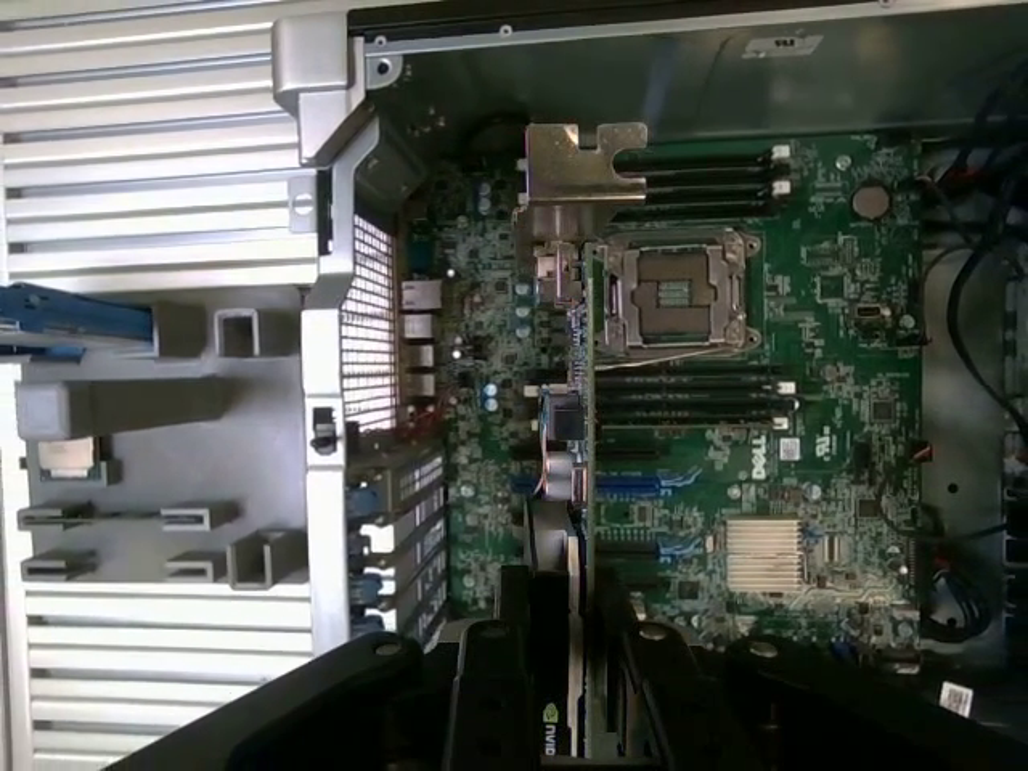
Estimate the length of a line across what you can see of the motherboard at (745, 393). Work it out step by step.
Actual size ≈ 28.9 cm
Edge pixels: (431, 393), (919, 393)
Size in pixels = 919 - 431 = 488 px
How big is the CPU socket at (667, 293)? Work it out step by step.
Actual size ≈ 8.1 cm
Edge pixels: (606, 296), (744, 290)
Size in pixels = sqrt((744 - 606)^2 + (296 - 290)^2) = 138 px
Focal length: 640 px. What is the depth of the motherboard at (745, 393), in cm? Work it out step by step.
Distance from the camera = focal length * actual size / size in pixels = 640 * 28.9 / 488 = 37.9 cm
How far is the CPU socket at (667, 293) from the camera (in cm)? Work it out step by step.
Distance from the camera = focal length * actual size / size in pixels = 640 * 8.1 / 138 = 37.6 cm
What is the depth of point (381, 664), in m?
0.102
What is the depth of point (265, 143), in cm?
43.4
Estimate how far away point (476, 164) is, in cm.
39.3
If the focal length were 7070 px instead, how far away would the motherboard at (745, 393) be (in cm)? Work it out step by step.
Distance from the camera = focal length * actual size / size in pixels = 7070 * 28.9 / 488 = 418.7 cm
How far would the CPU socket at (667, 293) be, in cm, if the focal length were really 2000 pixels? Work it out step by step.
Distance from the camera = focal length * actual size / size in pixels = 2000 * 8.1 / 138 = 117.4 cm
